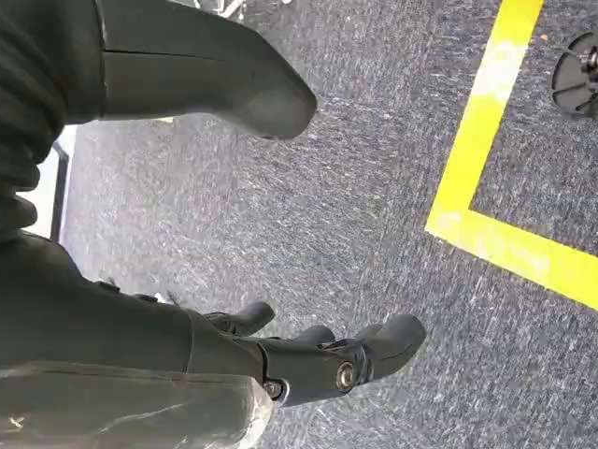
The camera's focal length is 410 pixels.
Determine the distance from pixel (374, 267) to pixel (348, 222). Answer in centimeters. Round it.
11 cm.
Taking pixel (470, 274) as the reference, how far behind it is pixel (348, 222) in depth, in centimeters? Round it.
19 cm.
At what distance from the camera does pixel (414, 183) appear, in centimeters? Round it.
69 cm.
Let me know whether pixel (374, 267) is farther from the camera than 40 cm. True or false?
True.
